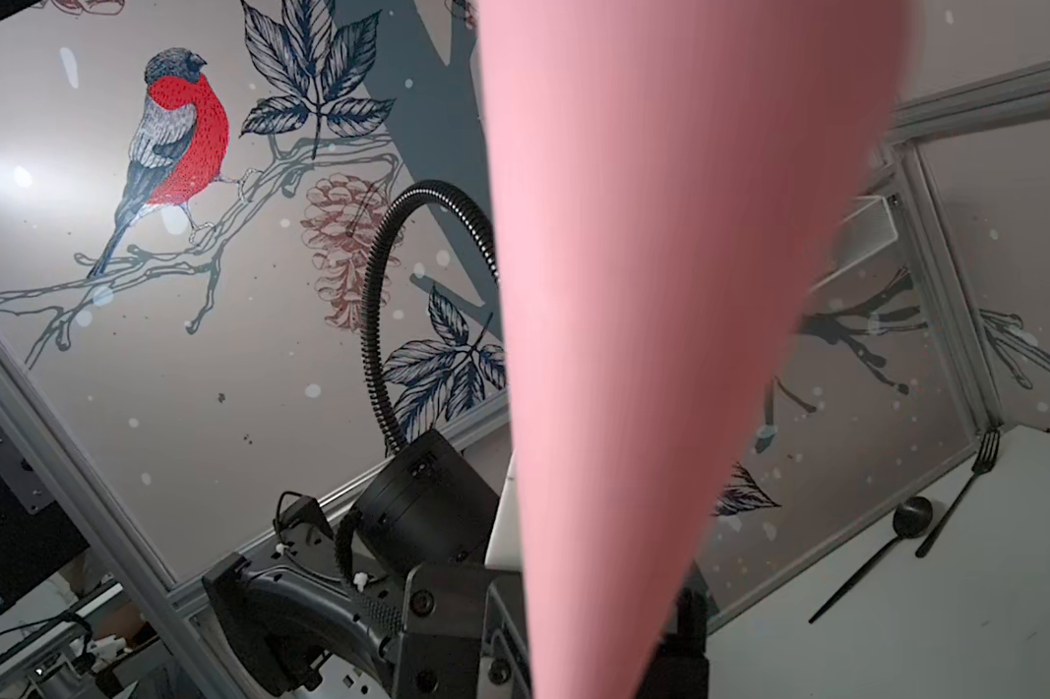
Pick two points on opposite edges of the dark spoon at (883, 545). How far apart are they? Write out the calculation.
Physical size ≈ 20.4 cm
Edge pixels: (808, 622), (929, 500)
Apparent size = √((929 − 808)² + (622 − 500)²) = 172 px
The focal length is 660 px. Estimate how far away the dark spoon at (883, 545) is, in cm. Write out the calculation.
Distance = focal length × physical size / apparent size = 660 × 20.4 / 172 = 78.3 cm
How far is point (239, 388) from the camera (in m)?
0.76
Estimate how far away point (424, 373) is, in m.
0.80
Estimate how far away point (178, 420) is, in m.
0.75
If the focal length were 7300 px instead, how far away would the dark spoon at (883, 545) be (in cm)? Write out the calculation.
Distance = focal length × physical size / apparent size = 7300 × 20.4 / 172 = 865.8 cm
